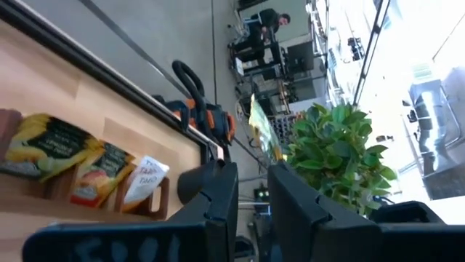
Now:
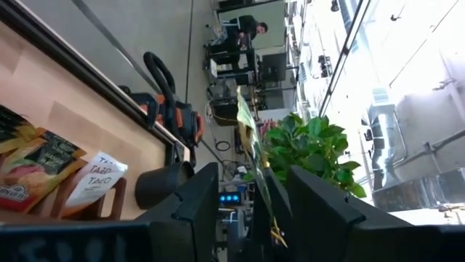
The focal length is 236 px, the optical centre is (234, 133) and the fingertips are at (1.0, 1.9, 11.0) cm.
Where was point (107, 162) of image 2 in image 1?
[152, 164]
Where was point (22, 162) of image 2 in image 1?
[90, 168]
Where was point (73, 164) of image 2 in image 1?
[126, 168]
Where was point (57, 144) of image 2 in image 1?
[113, 152]
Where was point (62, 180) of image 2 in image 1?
[120, 181]
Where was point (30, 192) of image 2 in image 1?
[98, 192]
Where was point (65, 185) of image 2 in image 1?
[122, 185]
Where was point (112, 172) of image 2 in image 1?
[157, 172]
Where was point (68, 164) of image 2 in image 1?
[122, 167]
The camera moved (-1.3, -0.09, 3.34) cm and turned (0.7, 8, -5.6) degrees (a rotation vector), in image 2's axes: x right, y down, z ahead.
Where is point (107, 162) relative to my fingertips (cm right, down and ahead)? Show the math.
In image 1: (152, 164)
Lens distortion: small
With the camera's turn undone = (152, 164) rotated by (-0.7, -8, 5.6) degrees = (110, 159)
Disparity in x = 110 - 107 = 3 px, too small to triangulate
Depth ≈ 30.7 cm
Right of the camera = (x - centre x) × depth / focal length = (107 - 234) × 30.7 / 236 = -16.5 cm
Down from the camera = (y - centre y) × depth / focal length = (162 - 133) × 30.7 / 236 = 3.8 cm
Offset = (right, down, depth) - fingertips = (-16.5, 3.8, 30.7) - (1.0, 1.9, 11.0) = (-17.5, 1.9, 19.7) cm
Between the fingers? no
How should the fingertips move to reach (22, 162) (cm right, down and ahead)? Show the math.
In image 1: (90, 168)
Lens distortion: small
With the camera's turn undone = (90, 168) rotated by (-0.7, -8, 5.6) degrees = (37, 157)
Disparity in x = 37 - 22 = 15 px
Pixels from centre = 37 - 234 = -197 px
Depth = (focal length × move right - pixels from centre × move ahead) / disparity = (236 × (-1.3) - (-197) × 3.34) / 15 = (-306.8 - (-657.98)) / 15 = 351.18 / 15 = 23.4 cm
Right of the camera ≈ -21.4 cm
Down from the camera ≈ 3.0 cm
Offset = (right, down, depth) - fingertips = (-21.4, 3.0, 23.4) - (1.0, 1.9, 11.0) = (-22.4, 1.1, 12.4) cm
Between the fingers? no
